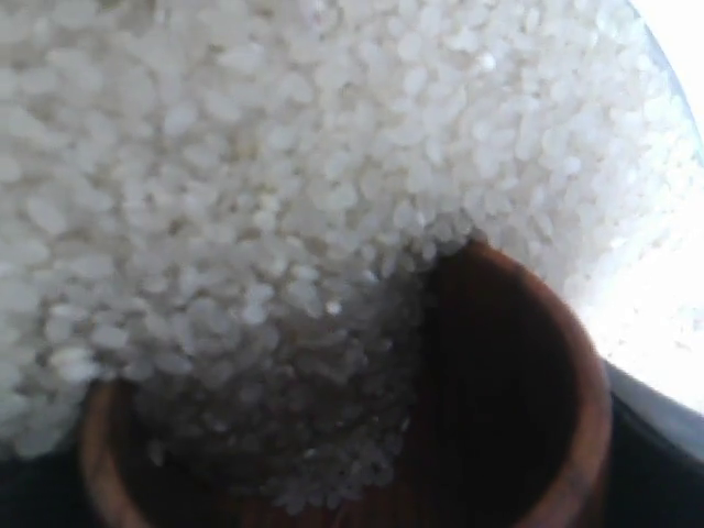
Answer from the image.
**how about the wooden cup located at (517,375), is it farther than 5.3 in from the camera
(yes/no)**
No

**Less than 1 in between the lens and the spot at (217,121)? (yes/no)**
No

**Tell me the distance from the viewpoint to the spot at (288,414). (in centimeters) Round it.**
Approx. 10 cm

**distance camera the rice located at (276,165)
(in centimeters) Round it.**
Approx. 9 cm

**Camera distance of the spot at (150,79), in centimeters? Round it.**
Approx. 8 cm

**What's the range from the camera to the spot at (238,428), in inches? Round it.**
Approx. 4 in

